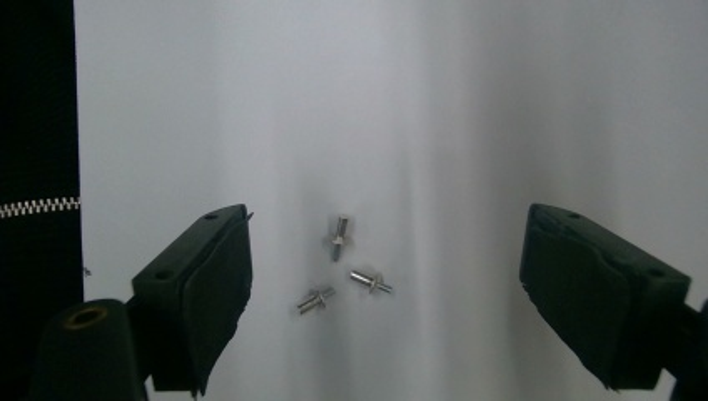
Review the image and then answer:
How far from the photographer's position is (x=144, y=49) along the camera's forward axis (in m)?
0.14

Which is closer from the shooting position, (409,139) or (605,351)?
(605,351)

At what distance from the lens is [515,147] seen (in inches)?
5.86

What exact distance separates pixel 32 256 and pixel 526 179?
0.20 m

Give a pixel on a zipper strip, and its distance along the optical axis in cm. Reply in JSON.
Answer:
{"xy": [39, 206], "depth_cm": 14.4}

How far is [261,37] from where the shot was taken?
0.14 m

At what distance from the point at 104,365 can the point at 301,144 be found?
106mm

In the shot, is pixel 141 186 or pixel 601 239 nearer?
pixel 601 239

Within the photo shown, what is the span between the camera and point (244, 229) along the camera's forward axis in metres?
0.09

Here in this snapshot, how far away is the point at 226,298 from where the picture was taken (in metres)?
0.08

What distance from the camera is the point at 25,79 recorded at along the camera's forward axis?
5.82 inches

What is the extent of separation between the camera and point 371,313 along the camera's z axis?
147 mm

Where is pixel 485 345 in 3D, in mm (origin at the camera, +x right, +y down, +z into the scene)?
(55, 59, 149)

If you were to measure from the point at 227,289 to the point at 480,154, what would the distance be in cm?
11.1

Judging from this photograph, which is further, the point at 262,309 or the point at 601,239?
the point at 262,309

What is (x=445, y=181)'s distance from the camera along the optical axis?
14.8cm

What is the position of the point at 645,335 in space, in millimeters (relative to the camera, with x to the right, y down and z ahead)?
(52, 24, 64)

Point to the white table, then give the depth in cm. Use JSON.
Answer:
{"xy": [466, 126], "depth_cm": 14.8}

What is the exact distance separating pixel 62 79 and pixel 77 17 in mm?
25
